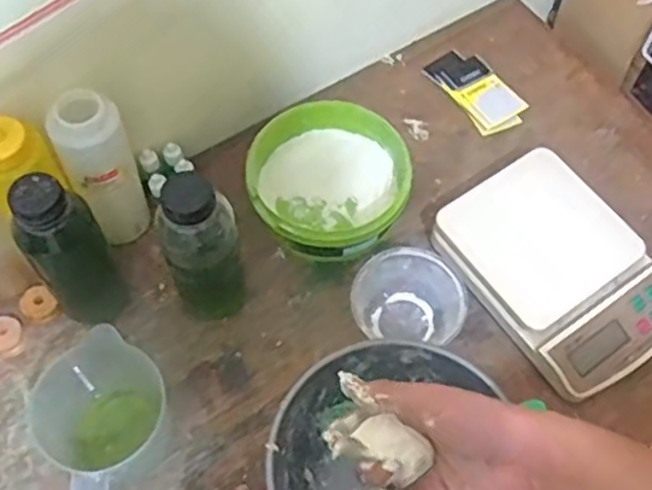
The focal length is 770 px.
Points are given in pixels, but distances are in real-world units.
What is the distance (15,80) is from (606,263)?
550 mm

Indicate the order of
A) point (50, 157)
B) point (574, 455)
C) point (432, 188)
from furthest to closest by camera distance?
point (432, 188)
point (50, 157)
point (574, 455)

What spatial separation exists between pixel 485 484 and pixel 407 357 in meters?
0.134

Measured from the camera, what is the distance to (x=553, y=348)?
68.5 cm

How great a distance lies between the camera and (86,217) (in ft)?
2.074

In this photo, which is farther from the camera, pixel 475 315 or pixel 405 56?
pixel 405 56

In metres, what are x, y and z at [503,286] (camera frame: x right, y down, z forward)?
(0.165, 0.039, 0.712)

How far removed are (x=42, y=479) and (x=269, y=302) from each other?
253mm

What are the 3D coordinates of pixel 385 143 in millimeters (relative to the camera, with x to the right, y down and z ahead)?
(59, -102, 767)

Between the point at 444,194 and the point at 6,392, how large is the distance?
18.21 inches

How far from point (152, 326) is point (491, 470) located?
354 mm

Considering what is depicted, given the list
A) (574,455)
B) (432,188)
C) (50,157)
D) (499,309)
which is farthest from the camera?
(432,188)

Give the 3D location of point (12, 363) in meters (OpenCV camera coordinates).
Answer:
(-0.288, 0.109, 0.711)

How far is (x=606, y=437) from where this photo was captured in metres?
0.483

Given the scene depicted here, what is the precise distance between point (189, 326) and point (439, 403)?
30.3 centimetres

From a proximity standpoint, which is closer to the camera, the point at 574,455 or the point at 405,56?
the point at 574,455

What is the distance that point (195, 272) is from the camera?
0.642 meters

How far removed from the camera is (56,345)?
0.725 meters

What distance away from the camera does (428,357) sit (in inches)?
24.59

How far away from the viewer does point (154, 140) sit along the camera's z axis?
30.28 inches

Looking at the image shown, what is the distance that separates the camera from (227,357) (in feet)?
2.366

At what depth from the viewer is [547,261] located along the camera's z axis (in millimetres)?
726

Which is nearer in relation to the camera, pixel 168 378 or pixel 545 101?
pixel 168 378
